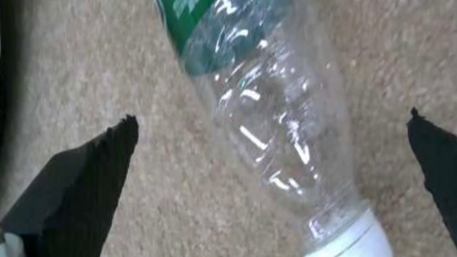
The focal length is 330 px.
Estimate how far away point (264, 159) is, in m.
0.13
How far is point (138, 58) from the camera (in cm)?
22.6
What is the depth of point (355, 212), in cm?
12.3
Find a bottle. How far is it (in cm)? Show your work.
Pixel: (244, 55)
Edges: (208, 106), (332, 53)
Size in the image = √((332 - 208)² + (106 - 53)²) = 135 px
Real size ≈ 5.2 cm
Distance = focal length × real size / size in the image = 330 × 5.2 / 135 = 12.7 cm
